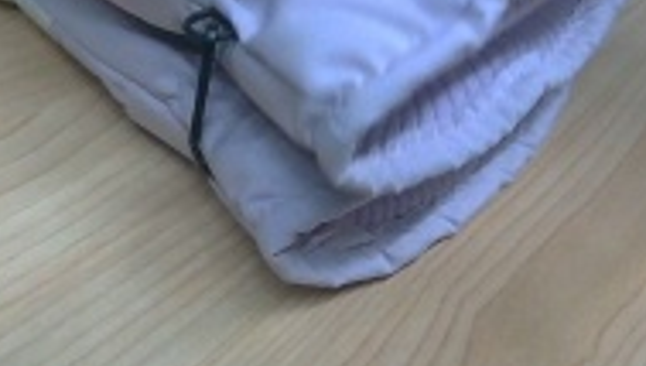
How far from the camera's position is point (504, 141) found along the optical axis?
0.640 ft

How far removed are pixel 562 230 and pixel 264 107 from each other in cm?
8.0

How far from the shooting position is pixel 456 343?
0.518 feet

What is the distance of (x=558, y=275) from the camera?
176mm

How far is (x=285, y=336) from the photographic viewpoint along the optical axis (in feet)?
0.506

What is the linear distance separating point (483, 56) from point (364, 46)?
36 millimetres

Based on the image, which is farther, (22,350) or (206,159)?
(206,159)

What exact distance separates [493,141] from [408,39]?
3.6 centimetres

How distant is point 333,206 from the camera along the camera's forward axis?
153mm

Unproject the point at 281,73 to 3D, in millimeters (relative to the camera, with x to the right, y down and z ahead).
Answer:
(-9, -23, 151)

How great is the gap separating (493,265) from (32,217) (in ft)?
0.351

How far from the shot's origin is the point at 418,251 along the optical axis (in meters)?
0.173

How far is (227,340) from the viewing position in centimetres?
15.2

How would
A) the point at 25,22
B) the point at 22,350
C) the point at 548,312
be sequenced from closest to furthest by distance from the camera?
the point at 22,350
the point at 548,312
the point at 25,22

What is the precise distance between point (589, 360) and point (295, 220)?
0.066m

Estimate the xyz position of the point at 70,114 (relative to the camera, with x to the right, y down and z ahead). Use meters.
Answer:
(-0.069, -0.019, 0.198)

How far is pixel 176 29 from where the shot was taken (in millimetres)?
178

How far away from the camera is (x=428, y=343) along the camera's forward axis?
0.157 meters

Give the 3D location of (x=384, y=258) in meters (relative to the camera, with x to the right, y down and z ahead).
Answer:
(0.013, 0.016, 0.168)

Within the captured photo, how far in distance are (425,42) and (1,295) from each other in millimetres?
103

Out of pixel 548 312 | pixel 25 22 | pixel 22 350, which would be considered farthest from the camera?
pixel 25 22

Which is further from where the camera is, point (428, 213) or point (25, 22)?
point (25, 22)
